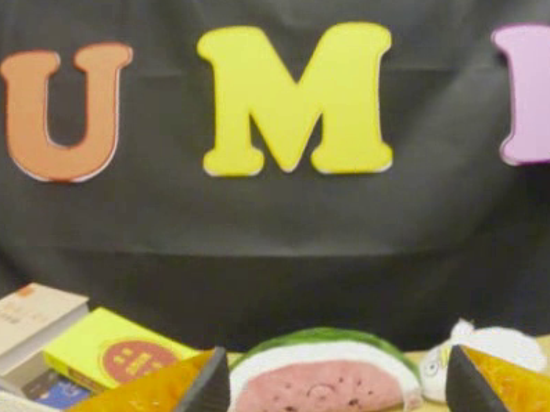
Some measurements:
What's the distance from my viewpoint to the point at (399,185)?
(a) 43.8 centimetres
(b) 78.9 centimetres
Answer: (b) 78.9 centimetres
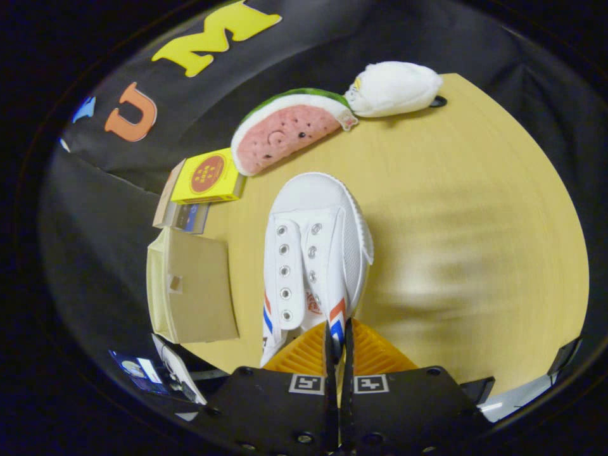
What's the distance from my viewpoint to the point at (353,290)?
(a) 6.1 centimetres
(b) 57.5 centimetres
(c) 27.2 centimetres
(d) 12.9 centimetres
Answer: (d) 12.9 centimetres
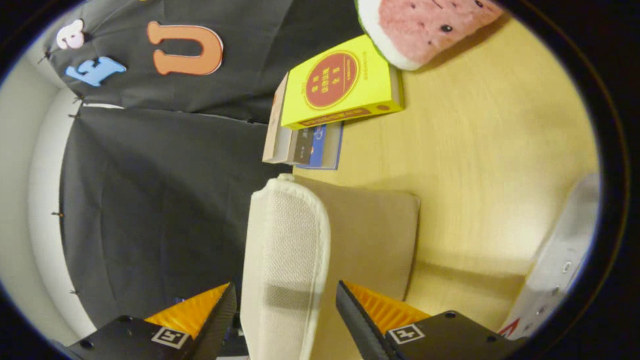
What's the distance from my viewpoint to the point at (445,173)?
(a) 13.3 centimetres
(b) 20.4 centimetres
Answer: (b) 20.4 centimetres
